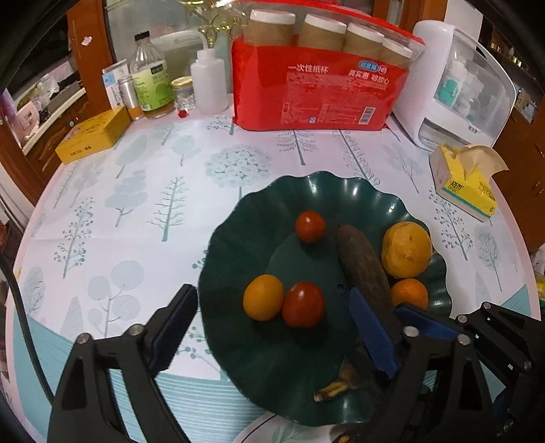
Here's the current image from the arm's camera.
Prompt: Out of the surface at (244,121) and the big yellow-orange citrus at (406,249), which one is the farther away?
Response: The surface at (244,121)

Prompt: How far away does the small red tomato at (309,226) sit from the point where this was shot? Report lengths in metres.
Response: 0.185 metres

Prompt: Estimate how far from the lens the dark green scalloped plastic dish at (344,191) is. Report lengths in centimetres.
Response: 21.8 centimetres

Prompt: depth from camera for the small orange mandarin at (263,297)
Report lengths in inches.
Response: 5.7 inches

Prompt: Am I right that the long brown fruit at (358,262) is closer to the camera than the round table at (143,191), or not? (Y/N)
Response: Y

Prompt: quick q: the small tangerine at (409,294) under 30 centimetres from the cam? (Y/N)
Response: Y

